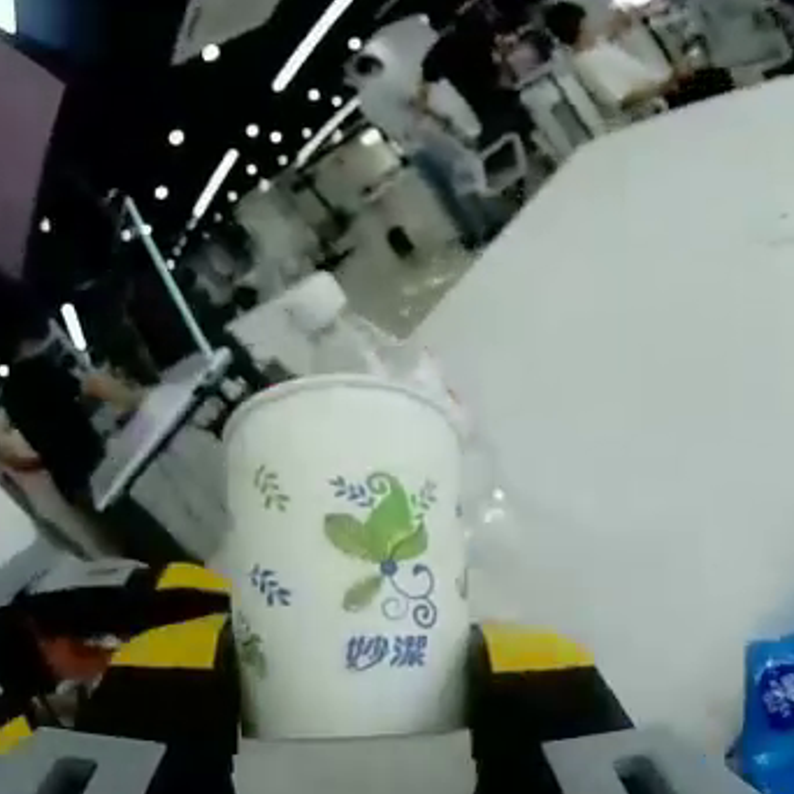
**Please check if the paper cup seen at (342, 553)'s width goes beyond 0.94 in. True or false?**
True

